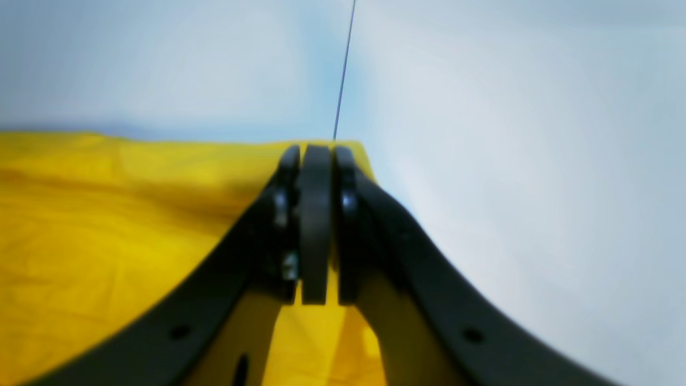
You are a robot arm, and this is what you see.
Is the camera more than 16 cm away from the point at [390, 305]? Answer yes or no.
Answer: No
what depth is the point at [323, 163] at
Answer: Maybe 10.1 cm.
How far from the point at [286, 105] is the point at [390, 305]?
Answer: The distance is about 22.5 cm.
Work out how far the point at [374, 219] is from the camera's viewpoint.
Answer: Estimated at 8.7 cm.
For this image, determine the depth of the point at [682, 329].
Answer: About 21.1 cm from the camera.
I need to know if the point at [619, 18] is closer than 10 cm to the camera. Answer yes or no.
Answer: No
